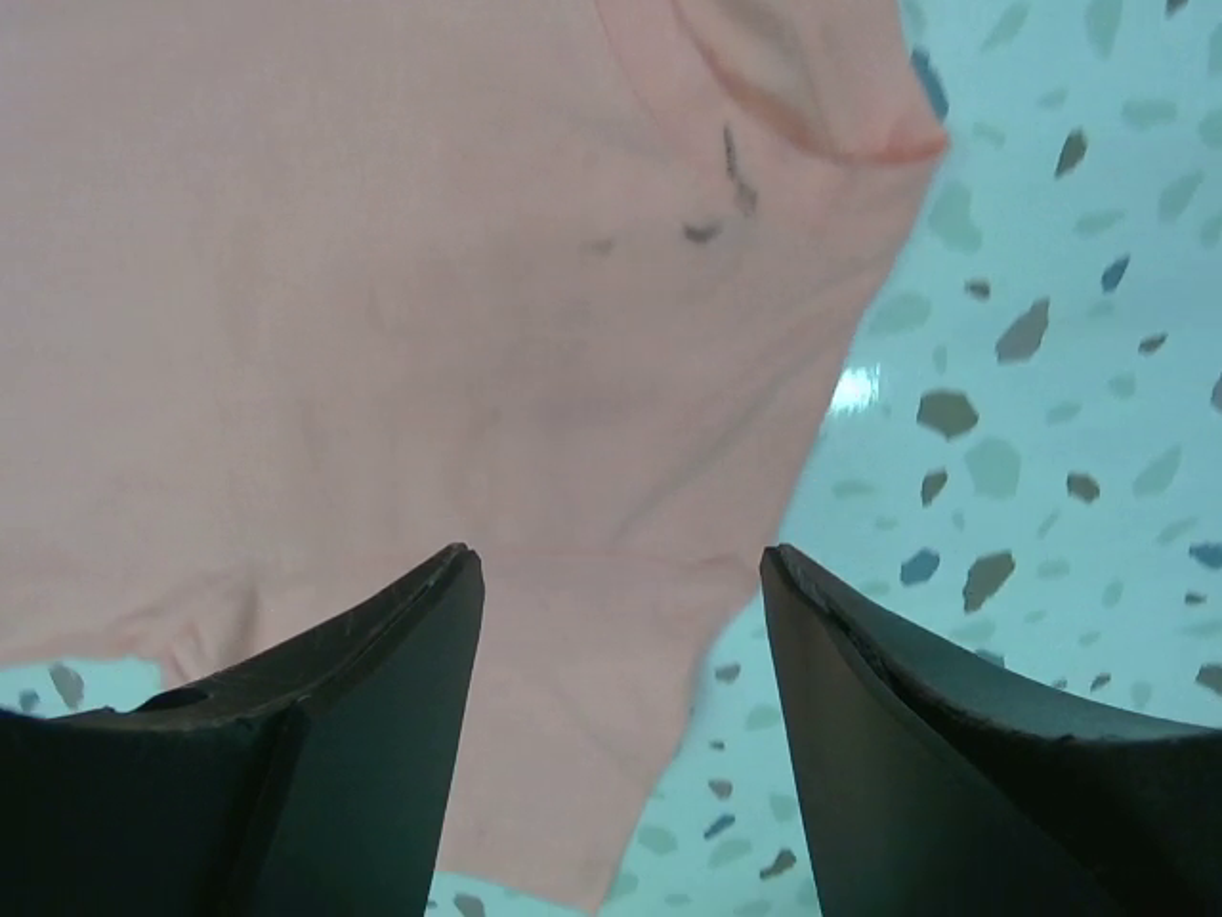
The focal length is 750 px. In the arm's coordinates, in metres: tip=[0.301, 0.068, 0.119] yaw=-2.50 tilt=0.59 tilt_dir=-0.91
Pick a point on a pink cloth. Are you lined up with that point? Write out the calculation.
Pink cloth: at (379, 281)
Where the gripper would land: (628, 433)
Gap right in the picture ≈ -0.079 m
Gap up in the picture ≈ 0.050 m
Picture right, in the arm's axes = (cos(yaw), sin(yaw)) = (cos(-2.50), sin(-2.50)) = (-0.801, -0.598)
Picture up, in the arm's axes = (-sin(yaw), cos(yaw)) = (0.598, -0.801)
Move = gap right · picture right + gap up · picture up = -0.079 · (-0.801, -0.598) + 0.050 · (0.598, -0.801) = (0.093, 0.007) m
Target = tip + move = (0.301, 0.068) + (0.093, 0.007) = (0.394, 0.075) m
Distance to move = √(0.093² + 0.007²) = 0.093 m
Lined up (within 0.02 m)? 0.093 ≥ 0.02, so no
